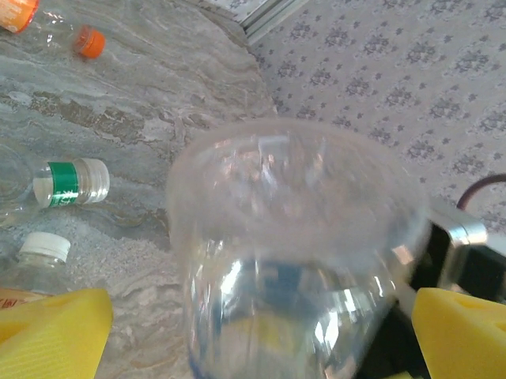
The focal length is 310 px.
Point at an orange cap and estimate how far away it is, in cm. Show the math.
Location: (91, 41)
Opposite edges: (83, 57), (96, 30)
Size in pixels = sqrt((96 - 83)^2 + (57 - 30)^2) = 30 px
Actual size: about 3.3 cm
Distance = focal length * actual size / size in pixels = 310 * 3.3 / 30 = 34.1 cm
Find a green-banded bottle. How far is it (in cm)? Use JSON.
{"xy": [67, 181], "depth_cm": 24.8}
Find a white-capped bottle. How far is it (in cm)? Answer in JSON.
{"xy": [43, 249], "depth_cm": 22.1}
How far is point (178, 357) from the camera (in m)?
0.322
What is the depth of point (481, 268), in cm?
13.4
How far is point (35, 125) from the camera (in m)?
0.287
